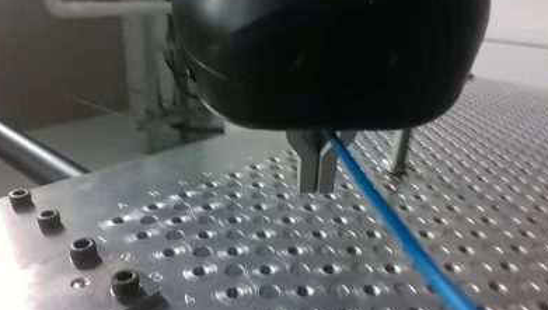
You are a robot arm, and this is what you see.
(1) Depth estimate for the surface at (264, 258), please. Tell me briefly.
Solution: From the lens, the surface at (264, 258) is about 19.2 cm away.
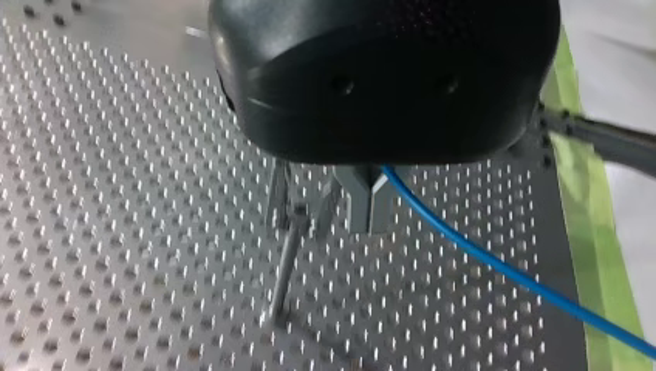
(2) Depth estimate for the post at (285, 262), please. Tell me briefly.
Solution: From the lens, the post at (285, 262) is about 26.1 cm away.
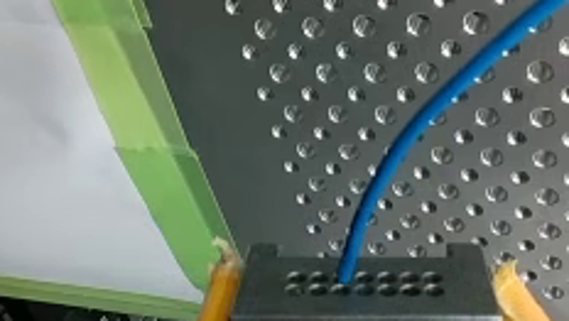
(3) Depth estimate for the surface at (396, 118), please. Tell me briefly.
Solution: From the lens, the surface at (396, 118) is about 29.0 cm away.
